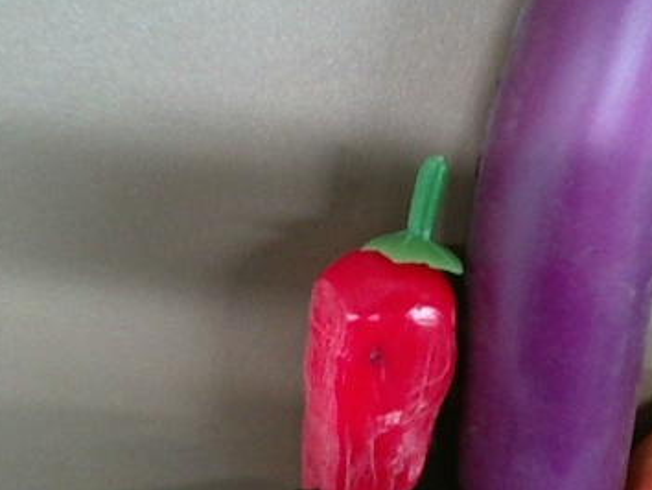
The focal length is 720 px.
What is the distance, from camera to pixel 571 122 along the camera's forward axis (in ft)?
0.409

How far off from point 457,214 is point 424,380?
0.043m

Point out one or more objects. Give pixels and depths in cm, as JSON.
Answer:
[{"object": "chili pepper", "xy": [376, 367], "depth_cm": 13.6}]

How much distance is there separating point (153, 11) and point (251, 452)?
99 mm

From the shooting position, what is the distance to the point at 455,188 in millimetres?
161

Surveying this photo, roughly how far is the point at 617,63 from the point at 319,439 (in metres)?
0.091

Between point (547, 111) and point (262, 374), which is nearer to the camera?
point (547, 111)

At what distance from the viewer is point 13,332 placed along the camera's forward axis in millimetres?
155

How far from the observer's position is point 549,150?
12.8 centimetres

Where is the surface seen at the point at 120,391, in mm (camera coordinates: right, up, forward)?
(-45, -32, 161)

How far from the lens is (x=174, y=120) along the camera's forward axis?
14.9cm

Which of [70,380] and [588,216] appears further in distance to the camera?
[70,380]

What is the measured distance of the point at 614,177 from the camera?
0.125 meters

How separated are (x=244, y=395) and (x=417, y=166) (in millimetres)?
65

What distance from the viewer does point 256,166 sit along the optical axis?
15.3 cm

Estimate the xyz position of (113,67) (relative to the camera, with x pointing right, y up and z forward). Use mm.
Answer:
(-41, 34, 145)

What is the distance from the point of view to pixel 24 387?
158mm
